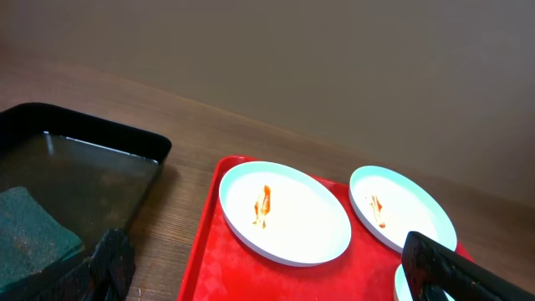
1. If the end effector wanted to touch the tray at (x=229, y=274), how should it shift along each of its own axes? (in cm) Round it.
left: 4 centimeters, down: 16 centimeters, forward: 12 centimeters
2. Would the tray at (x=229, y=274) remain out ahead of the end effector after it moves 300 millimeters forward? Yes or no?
no
